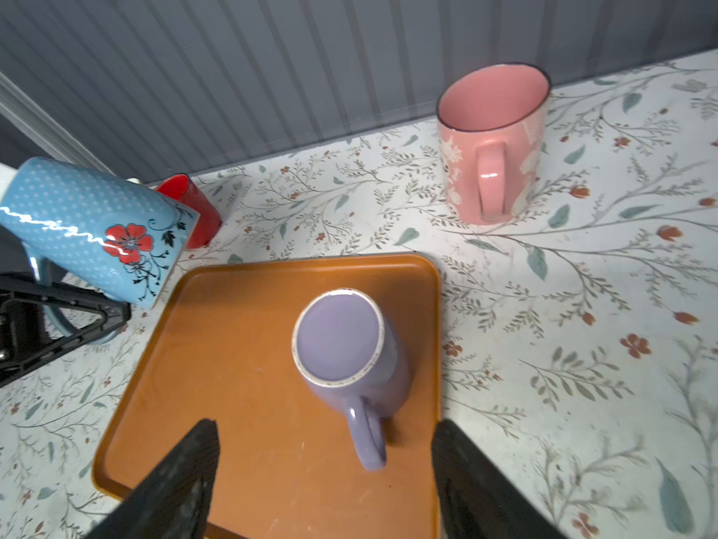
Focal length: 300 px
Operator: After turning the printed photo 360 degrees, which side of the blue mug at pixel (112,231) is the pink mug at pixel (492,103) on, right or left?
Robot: Right.
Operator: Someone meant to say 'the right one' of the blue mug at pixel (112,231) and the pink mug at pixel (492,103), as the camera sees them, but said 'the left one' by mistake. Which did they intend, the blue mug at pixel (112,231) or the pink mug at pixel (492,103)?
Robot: The pink mug.
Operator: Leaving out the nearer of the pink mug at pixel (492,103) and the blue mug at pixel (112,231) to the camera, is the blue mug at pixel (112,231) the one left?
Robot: No.
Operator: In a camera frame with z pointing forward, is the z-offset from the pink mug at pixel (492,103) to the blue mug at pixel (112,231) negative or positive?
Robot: Negative.
